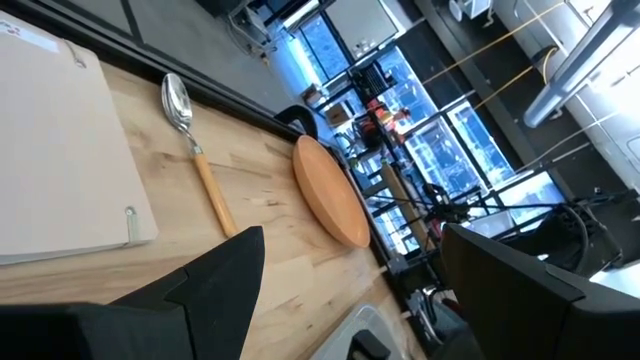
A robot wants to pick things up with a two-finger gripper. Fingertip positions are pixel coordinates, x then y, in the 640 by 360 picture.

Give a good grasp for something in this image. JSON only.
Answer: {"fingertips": [[144, 85], [197, 110]]}

